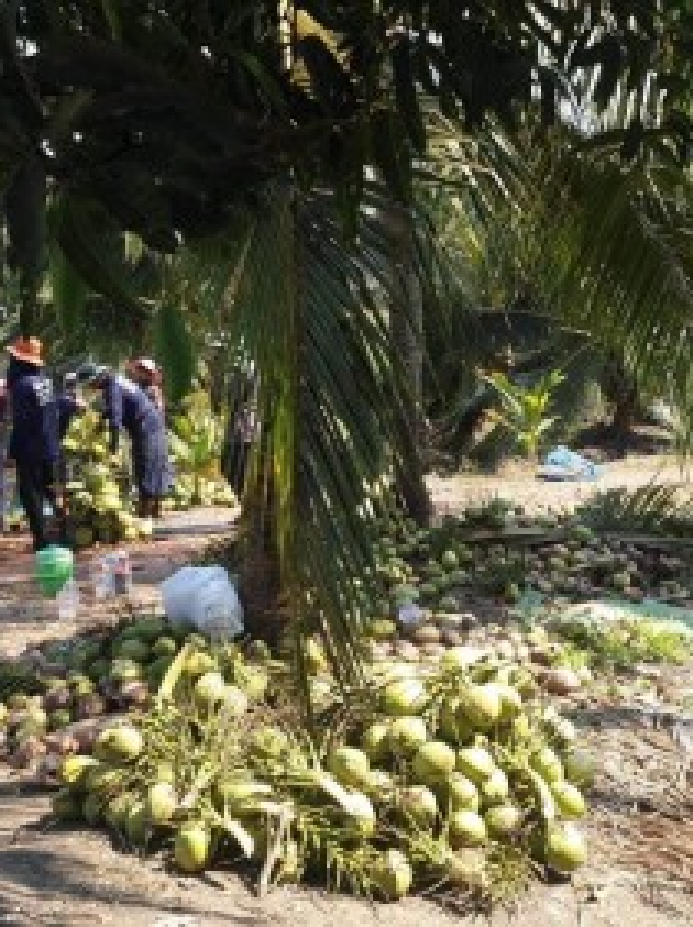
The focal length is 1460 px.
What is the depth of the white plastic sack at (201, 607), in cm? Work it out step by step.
Edges: (161, 606), (242, 606)
True size ≈ 30.9 cm
Size in pixels = 242 - 161 = 81 px
Distance = focal length * true size / size in pixels = 1460 * 30.9 / 81 = 557.0 cm
